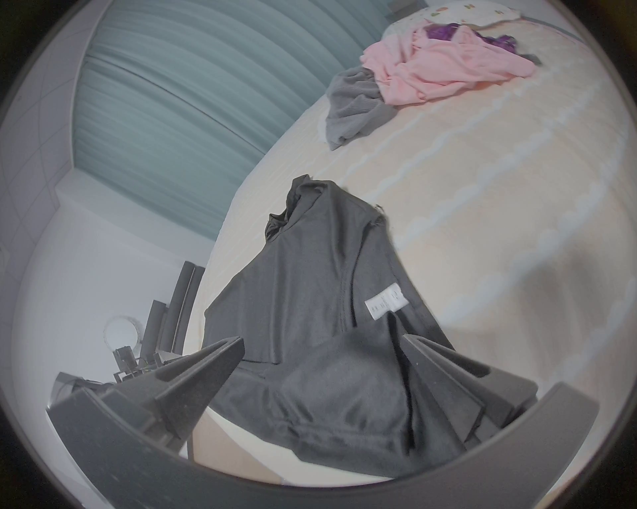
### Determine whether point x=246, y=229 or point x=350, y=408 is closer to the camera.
Point x=350, y=408

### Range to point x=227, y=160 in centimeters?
Around 143.5 cm

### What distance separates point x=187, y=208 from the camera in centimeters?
Around 191.7 cm

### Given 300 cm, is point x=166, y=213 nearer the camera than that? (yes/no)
Yes

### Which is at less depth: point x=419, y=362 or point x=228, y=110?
Point x=419, y=362

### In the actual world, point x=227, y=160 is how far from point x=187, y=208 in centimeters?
Around 102.5 cm

